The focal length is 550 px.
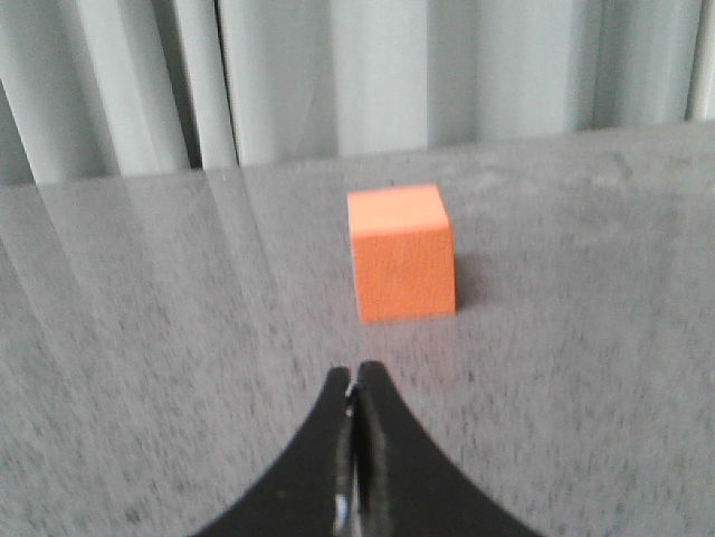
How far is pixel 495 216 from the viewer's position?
18.22 inches

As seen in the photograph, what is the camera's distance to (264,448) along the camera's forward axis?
255 millimetres

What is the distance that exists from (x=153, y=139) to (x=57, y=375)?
399mm

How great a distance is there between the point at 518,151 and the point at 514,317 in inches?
13.15

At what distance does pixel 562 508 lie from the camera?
0.21m

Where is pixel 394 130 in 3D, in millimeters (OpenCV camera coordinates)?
(49, -148, 653)

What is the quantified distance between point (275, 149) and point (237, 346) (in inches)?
15.01

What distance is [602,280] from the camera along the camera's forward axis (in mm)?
354

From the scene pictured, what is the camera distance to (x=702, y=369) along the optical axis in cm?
27.1

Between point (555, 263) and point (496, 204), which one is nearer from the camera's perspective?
point (555, 263)

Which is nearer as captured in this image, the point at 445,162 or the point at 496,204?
the point at 496,204

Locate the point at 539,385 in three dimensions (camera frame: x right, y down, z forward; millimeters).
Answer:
(91, 64, 273)

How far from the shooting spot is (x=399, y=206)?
13.44 inches

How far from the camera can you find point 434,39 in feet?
1.98

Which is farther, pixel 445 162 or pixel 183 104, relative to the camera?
pixel 183 104

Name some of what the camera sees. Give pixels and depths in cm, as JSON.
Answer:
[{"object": "orange cube", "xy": [400, 252], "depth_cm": 31.7}]

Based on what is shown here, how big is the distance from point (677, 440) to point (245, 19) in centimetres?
54.5

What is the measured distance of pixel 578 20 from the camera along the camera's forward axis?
0.59 metres
